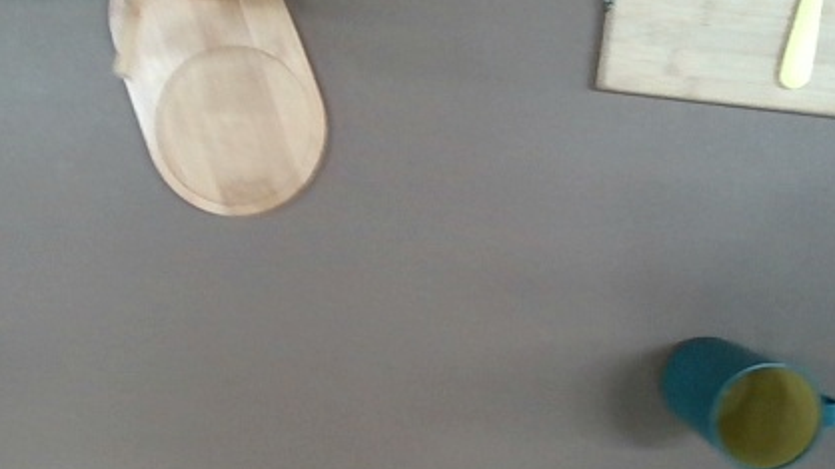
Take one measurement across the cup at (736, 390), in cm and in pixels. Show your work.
True span ≈ 11.8 cm
Endpoints: (680, 345), (808, 450)
Apparent span = √((808 - 680)² + (450 - 345)²) = 166 px
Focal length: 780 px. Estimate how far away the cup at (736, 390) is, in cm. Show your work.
Distance from the camera = focal length · true span / apparent span = 780 · 11.8 / 166 = 55.4 cm
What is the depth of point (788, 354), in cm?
64.0
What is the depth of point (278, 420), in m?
0.641
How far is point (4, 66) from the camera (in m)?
0.592
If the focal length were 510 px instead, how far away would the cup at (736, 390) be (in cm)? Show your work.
Distance from the camera = focal length · true span / apparent span = 510 · 11.8 / 166 = 36.3 cm
